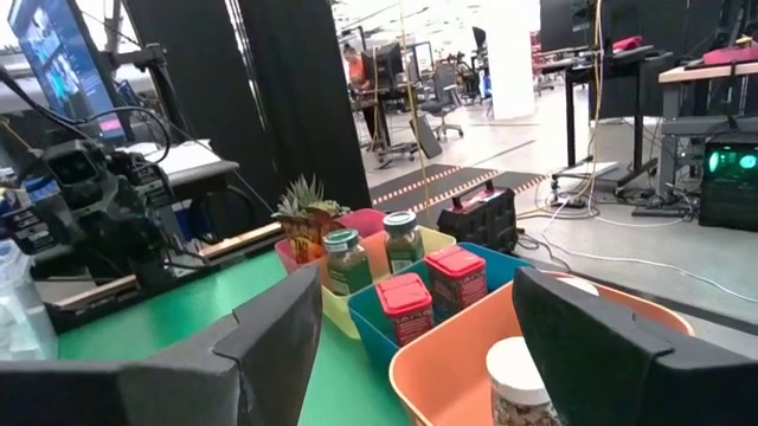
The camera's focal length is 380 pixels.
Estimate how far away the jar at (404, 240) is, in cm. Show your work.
True size ≈ 4.7 cm
Edge pixels: (386, 244), (420, 237)
Size in pixels = sqrt((420 - 386)^2 + (244 - 237)^2) = 35 px
Distance from the camera = focal length * true size / size in pixels = 380 * 4.7 / 35 = 51.0 cm
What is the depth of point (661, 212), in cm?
245.1
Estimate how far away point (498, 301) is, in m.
0.360
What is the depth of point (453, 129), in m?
5.504
